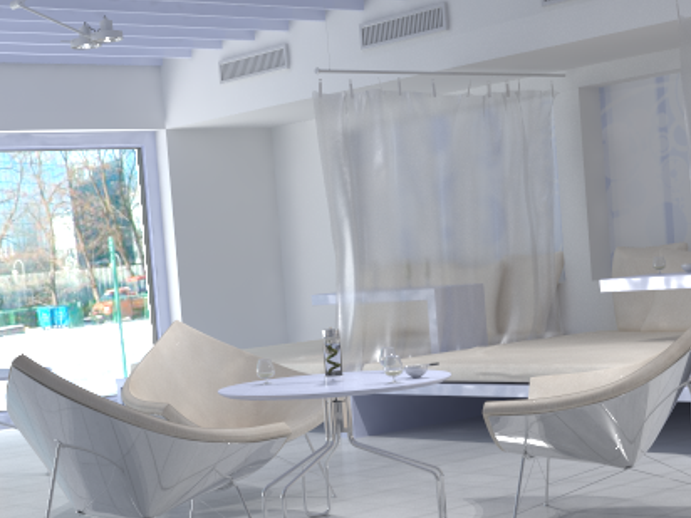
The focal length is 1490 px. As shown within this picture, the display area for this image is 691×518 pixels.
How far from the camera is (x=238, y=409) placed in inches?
248

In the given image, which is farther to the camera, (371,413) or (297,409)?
(371,413)

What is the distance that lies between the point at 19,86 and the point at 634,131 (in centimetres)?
401

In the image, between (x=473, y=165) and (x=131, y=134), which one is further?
(x=131, y=134)

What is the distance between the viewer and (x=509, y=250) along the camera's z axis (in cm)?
896

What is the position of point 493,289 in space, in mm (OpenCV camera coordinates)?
(858, 180, 8808)

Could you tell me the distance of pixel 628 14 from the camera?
7792 millimetres

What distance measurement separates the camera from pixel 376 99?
823 cm

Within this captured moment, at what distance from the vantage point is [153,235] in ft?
35.4

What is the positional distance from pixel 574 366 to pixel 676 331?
185cm

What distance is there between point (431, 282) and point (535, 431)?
366 centimetres

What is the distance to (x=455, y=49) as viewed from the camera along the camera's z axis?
8663 mm

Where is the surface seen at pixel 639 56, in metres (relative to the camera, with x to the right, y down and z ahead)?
(1.70, -1.18, 8.97)

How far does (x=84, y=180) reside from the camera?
12339 millimetres

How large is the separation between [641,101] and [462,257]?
1.53m

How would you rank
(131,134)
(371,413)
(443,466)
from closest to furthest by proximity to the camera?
(443,466)
(371,413)
(131,134)

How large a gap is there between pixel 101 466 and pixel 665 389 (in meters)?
1.80

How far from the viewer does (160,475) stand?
4.44 meters

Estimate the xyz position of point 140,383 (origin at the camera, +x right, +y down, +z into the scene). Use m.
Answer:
(-0.85, 0.51, 6.09)

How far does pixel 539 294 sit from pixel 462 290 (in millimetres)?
696

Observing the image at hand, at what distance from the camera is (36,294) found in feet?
39.2

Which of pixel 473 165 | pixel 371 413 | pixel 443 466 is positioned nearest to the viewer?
pixel 443 466

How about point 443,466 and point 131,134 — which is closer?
point 443,466
